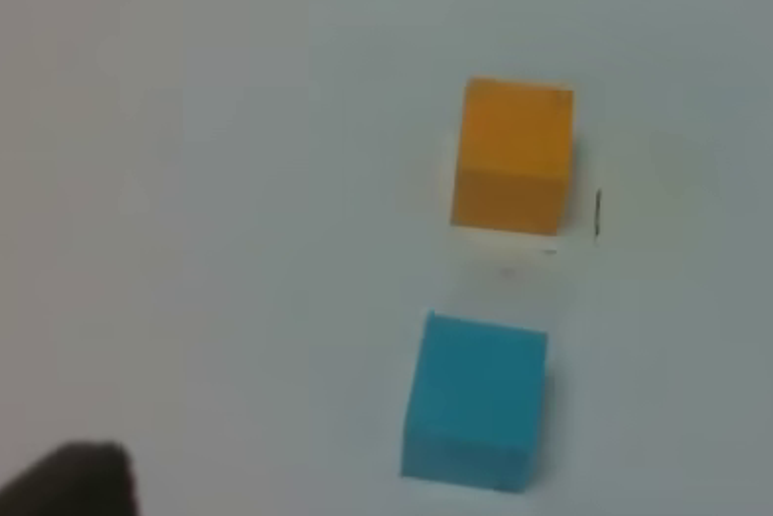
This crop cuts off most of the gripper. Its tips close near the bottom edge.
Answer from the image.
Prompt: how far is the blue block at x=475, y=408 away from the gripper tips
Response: The distance separating the blue block at x=475, y=408 from the fingertips is 253 mm.

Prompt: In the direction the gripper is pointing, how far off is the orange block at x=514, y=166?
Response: Along where the gripper points, the separation between its tips and the orange block at x=514, y=166 is 285 mm.

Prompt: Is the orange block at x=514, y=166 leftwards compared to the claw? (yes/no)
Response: Yes

